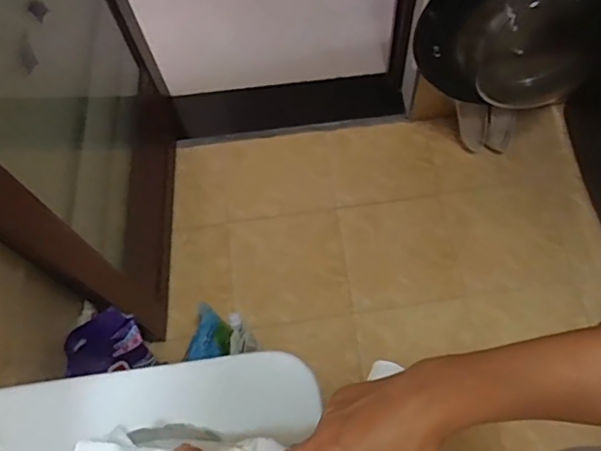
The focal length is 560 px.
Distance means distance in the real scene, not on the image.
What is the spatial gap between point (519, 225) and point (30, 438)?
4.154 feet

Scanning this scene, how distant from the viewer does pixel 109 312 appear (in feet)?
3.70

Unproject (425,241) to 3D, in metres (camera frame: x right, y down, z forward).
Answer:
(0.344, 0.044, 1.502)

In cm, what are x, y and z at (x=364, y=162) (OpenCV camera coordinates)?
(19.6, -19.1, 166.9)

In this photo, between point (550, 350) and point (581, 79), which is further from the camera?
point (581, 79)

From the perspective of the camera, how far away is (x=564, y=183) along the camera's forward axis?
5.026 ft

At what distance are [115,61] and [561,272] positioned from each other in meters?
1.24

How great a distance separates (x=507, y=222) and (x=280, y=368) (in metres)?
1.09

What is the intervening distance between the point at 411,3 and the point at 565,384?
1.28 m

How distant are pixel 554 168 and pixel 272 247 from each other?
0.85m

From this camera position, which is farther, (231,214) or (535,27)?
(231,214)

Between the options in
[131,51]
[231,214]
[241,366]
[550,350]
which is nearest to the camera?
[550,350]

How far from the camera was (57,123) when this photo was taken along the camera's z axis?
1.48m

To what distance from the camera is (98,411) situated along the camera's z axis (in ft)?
1.88

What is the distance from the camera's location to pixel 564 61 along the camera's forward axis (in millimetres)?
1218

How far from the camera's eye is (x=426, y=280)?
1.46 m

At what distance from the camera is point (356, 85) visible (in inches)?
67.38

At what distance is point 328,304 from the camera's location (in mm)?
1467

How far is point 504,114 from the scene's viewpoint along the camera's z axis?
4.914ft

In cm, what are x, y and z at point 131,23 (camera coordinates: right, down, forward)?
(-38.5, -46.4, 132.0)

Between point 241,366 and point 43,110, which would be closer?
point 241,366

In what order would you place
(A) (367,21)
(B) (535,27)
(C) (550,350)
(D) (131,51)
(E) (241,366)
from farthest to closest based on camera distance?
1. (A) (367,21)
2. (D) (131,51)
3. (B) (535,27)
4. (E) (241,366)
5. (C) (550,350)

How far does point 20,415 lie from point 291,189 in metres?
1.14
